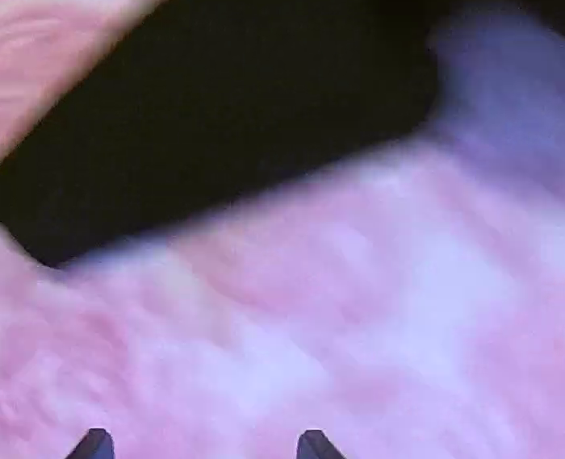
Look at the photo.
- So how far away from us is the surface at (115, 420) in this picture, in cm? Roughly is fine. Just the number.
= 25
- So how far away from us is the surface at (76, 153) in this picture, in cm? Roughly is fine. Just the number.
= 29
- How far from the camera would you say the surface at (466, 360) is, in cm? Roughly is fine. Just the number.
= 24
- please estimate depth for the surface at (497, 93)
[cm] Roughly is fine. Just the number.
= 27
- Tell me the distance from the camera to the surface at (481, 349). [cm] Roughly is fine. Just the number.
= 24
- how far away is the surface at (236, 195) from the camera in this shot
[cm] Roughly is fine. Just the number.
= 27
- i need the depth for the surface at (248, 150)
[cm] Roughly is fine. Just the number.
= 27
